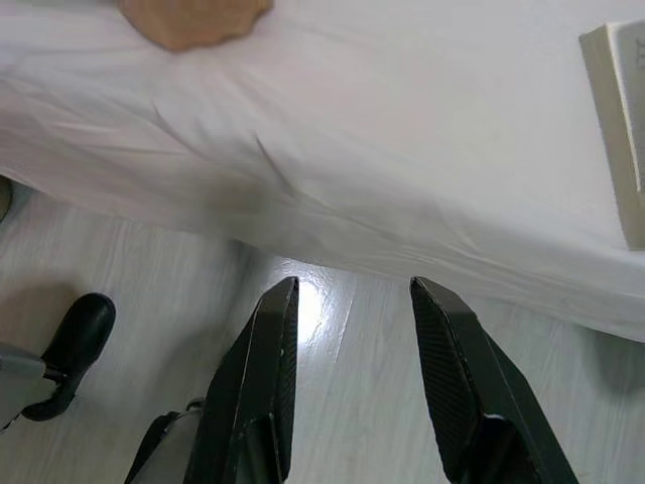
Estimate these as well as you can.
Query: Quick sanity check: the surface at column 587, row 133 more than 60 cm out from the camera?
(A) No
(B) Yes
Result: A
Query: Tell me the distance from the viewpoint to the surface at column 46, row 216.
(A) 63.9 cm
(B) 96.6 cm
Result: A
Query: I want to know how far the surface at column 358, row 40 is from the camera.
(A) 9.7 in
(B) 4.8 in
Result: A
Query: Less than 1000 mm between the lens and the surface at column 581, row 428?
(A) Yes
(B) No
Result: A
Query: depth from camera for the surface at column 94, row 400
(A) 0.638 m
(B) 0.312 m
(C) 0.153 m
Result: A
